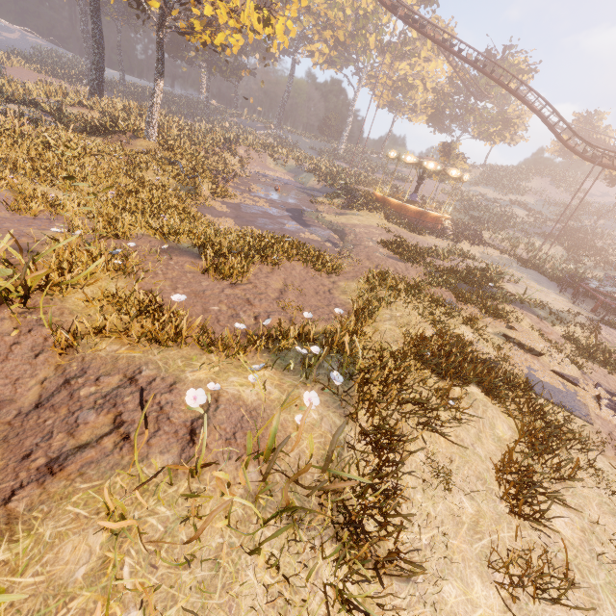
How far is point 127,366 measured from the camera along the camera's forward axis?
4.39 meters

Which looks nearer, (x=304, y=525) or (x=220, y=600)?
(x=220, y=600)

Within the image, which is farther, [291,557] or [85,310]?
[85,310]

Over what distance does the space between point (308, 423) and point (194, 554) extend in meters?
1.92

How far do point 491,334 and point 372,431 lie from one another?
746 cm

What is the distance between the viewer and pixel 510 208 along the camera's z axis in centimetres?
4834

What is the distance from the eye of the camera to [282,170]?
36.9 metres

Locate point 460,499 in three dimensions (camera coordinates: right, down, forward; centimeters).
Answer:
(225, 282, 454)

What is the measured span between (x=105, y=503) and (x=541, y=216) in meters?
60.3

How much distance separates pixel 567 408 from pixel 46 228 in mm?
13810

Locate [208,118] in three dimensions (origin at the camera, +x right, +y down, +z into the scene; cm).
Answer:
(-1701, -3230, 5259)

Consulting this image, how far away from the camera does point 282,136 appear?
57656 millimetres

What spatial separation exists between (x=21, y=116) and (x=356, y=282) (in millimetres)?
21612

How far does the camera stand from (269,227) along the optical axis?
600 inches

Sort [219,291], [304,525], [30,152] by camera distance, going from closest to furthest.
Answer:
[304,525]
[219,291]
[30,152]

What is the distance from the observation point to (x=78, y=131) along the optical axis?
19766 mm

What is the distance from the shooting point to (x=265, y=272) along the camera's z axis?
899 centimetres

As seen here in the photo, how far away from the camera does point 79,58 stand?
6569 centimetres

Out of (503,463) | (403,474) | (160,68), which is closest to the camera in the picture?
(403,474)

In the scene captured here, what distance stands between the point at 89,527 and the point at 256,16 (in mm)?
22899

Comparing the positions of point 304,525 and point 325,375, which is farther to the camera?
point 325,375

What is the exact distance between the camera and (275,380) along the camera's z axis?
4.78 metres

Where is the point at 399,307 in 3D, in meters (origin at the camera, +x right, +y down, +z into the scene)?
(2.52, -0.01, 8.43)
